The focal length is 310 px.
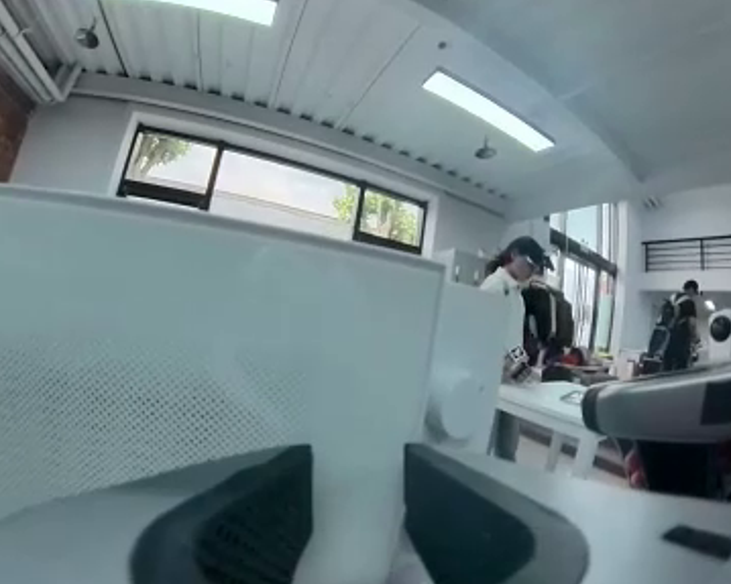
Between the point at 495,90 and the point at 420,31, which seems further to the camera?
the point at 495,90

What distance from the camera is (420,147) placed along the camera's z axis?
327.8 centimetres

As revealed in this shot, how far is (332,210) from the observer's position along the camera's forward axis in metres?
3.485

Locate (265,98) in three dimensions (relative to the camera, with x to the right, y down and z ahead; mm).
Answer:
(-959, -1892, 2635)

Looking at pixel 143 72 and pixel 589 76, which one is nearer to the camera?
pixel 589 76

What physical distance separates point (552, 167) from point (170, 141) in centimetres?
421.0

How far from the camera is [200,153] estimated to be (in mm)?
2830

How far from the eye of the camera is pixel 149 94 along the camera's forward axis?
227.2cm

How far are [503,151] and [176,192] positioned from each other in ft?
11.355

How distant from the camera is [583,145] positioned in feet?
8.248

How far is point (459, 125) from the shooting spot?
2.727 meters

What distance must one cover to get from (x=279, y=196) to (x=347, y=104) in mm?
1195

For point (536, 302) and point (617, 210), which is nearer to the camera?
point (536, 302)

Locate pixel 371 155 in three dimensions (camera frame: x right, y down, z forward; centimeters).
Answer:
(7.3, -153.5, 329.4)

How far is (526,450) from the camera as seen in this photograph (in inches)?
109.57

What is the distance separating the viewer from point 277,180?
10.499ft

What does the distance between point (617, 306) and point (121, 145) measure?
321.56 inches

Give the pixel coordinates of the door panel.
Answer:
(110, 351)
